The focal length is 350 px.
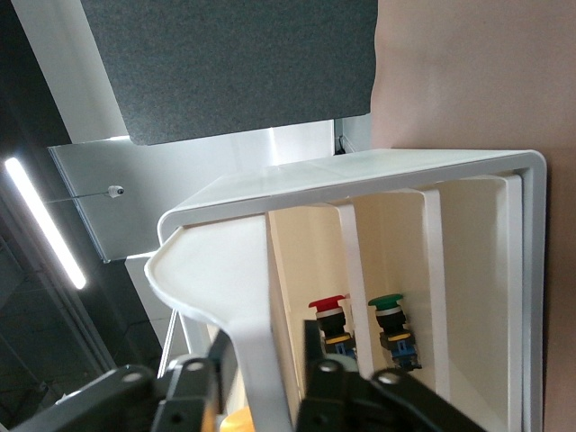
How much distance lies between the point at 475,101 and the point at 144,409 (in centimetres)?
36.6

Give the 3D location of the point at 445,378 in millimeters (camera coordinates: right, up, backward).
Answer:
(134, -138, -302)

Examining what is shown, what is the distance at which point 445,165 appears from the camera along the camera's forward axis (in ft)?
0.834

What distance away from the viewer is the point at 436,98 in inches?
16.28

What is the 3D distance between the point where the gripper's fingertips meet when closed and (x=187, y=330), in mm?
88

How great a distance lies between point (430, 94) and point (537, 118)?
0.178 meters

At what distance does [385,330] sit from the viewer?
36.9cm

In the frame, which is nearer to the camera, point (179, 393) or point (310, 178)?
point (179, 393)

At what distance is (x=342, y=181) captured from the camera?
25.0 cm

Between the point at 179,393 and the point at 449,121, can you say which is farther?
the point at 449,121

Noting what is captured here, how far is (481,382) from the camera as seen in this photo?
33.6 centimetres

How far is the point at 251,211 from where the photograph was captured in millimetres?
246

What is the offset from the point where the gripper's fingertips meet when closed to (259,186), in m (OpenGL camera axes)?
(-0.016, 0.090, -0.133)

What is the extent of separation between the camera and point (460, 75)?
1.169 ft

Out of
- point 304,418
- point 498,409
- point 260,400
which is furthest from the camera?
point 498,409

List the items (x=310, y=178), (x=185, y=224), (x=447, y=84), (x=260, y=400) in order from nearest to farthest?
(x=260, y=400), (x=185, y=224), (x=310, y=178), (x=447, y=84)

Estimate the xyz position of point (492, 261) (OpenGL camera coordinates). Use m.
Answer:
(0.177, -0.036, -0.304)

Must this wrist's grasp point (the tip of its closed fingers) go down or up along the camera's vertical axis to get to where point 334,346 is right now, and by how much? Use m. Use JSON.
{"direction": "down", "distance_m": 0.061}

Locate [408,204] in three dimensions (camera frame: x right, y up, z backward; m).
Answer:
(0.099, 0.013, -0.294)

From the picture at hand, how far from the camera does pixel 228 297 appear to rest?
5.36 inches

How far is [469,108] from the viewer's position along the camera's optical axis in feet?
1.149

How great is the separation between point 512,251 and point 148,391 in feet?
0.935

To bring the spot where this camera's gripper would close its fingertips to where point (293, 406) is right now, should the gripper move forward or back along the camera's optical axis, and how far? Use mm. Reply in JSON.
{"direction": "back", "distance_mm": 26}

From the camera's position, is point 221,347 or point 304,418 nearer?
point 304,418

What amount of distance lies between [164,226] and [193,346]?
85 millimetres

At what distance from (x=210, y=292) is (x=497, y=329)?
0.293 meters

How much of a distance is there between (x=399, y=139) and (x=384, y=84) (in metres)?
0.100
